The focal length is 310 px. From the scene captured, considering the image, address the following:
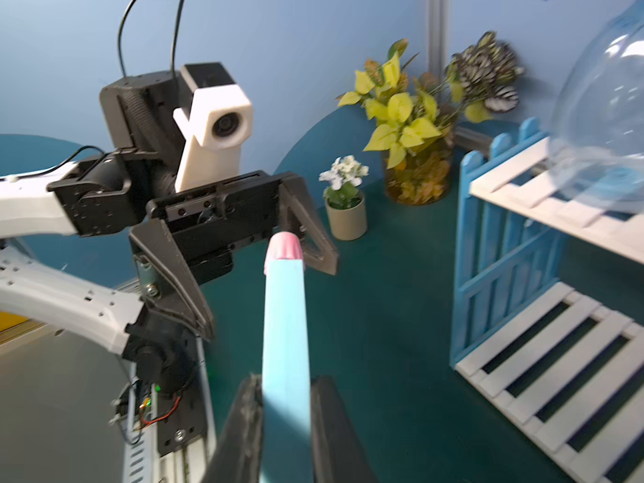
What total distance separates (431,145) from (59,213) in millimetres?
660

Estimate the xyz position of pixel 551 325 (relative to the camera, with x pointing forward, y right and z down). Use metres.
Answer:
(0.491, 0.309, 0.106)

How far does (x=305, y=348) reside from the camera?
0.095 metres

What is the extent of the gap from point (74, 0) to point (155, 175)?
1.471ft

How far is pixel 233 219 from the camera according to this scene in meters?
0.227

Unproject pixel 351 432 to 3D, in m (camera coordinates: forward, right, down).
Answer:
(0.072, 0.006, 0.038)

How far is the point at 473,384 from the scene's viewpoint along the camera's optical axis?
0.447 m

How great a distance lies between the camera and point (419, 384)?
0.464 metres

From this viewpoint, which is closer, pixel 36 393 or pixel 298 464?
pixel 298 464

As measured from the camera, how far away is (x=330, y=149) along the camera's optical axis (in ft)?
2.588

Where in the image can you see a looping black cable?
[178, 17]

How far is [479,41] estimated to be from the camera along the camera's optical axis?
674mm

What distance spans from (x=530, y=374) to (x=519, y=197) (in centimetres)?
27.8

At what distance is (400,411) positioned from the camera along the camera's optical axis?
0.440 m

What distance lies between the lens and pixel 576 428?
39.9cm

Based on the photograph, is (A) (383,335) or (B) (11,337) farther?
(B) (11,337)

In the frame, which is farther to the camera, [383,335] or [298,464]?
[383,335]

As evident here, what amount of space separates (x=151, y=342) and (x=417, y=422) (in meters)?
0.360
